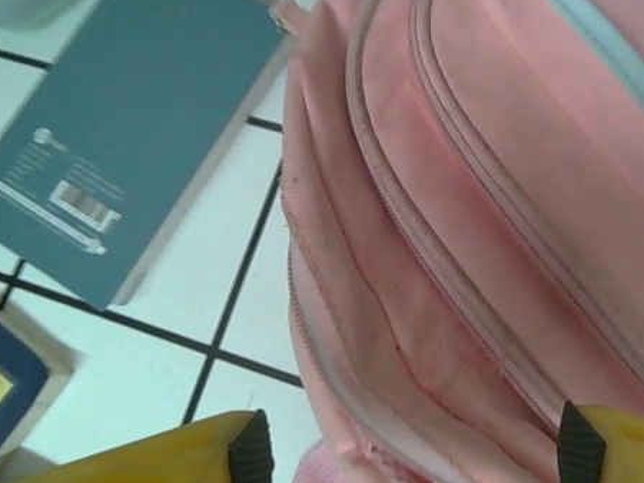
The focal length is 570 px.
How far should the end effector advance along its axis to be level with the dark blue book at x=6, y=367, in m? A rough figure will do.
The dark blue book at x=6, y=367: 0.11 m.

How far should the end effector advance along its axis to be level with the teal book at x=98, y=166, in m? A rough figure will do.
The teal book at x=98, y=166: 0.16 m.

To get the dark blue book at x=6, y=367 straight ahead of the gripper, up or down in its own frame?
It's down.

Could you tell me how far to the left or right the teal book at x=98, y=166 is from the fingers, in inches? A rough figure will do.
It's 5 in to the left.

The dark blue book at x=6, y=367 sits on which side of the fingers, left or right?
I'd say left.

